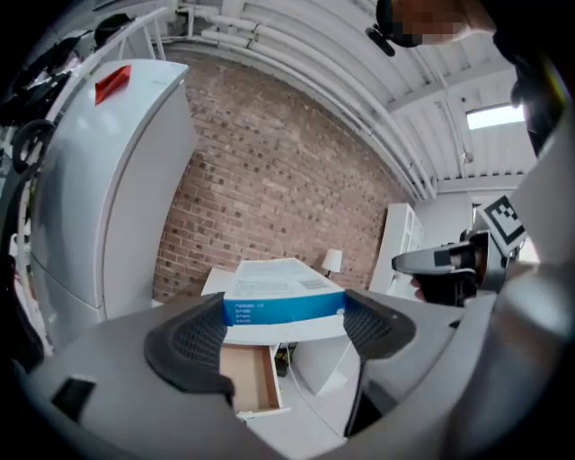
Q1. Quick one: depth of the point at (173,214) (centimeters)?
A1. 72.1

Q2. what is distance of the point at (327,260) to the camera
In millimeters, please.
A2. 1091

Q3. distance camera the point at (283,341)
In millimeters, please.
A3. 424

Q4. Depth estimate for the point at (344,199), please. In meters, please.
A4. 1.286

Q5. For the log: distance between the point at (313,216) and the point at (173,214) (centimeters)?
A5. 104.0

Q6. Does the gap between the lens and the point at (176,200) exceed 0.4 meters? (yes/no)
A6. yes

